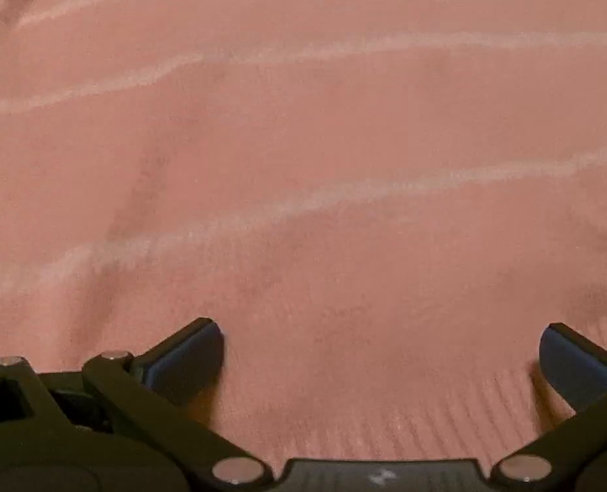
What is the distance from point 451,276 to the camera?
17.0 centimetres

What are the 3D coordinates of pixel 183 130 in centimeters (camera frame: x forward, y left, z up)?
(19.2, 5.0, 4.6)

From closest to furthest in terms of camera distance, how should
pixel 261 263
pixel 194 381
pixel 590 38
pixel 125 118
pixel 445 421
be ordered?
pixel 194 381
pixel 445 421
pixel 261 263
pixel 125 118
pixel 590 38

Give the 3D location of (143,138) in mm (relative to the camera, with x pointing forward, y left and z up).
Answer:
(188, 66, 42)

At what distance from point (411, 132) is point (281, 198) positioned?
0.065 m

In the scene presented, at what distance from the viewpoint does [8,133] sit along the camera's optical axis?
7.30 inches

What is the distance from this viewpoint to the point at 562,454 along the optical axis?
0.063m

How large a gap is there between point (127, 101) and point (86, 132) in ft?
0.076

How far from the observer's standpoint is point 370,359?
6.08 inches

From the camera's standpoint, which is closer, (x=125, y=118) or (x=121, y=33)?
(x=125, y=118)

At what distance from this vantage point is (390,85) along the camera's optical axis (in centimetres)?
21.4

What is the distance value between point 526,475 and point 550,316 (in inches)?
4.81

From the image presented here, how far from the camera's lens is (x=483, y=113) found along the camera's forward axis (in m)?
0.211

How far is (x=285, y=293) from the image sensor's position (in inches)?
6.43

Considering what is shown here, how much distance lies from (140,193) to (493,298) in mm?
136

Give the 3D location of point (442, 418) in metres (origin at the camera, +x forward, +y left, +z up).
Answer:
(0.146, -0.043, -0.057)

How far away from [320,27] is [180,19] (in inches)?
2.92

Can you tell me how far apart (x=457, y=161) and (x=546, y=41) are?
130mm

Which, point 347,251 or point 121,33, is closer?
point 347,251

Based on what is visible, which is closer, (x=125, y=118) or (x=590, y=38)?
(x=125, y=118)

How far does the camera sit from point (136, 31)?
0.225 metres

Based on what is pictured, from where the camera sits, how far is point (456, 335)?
16.0 centimetres

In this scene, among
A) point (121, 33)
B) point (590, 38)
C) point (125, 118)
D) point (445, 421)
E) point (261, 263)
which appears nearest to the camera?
point (445, 421)
